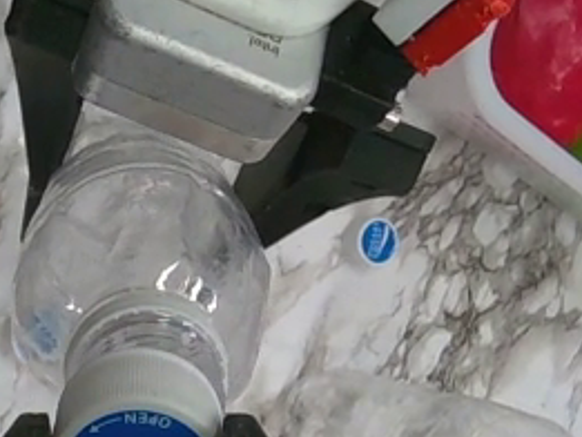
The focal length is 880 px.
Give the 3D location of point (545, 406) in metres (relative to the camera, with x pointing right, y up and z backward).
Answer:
(0.172, -0.130, -0.612)

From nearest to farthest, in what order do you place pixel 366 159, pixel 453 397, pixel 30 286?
pixel 30 286 < pixel 366 159 < pixel 453 397

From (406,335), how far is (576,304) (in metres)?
0.147

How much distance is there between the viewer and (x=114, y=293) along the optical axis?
0.580 ft

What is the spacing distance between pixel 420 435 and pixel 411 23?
0.288m

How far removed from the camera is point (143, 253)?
0.182 meters

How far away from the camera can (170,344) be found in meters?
0.153

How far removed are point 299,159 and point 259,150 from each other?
0.083m

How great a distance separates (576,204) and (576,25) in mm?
126

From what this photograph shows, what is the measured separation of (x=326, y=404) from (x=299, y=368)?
2.6cm

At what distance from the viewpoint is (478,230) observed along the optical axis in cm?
58.2

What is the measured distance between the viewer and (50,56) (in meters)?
0.209

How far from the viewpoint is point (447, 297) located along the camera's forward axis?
0.568 meters

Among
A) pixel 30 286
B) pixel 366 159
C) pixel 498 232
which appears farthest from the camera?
pixel 498 232

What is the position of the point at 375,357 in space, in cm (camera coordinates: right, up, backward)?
(5.1, -8.6, -53.9)

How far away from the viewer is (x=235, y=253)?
0.632ft

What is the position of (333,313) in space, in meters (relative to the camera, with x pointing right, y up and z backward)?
(0.024, -0.057, -0.522)

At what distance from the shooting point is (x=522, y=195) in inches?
23.73

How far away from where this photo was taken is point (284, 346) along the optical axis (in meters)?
0.504

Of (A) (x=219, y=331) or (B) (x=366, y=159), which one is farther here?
(B) (x=366, y=159)

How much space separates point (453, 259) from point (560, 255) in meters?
0.093

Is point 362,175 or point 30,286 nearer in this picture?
point 30,286
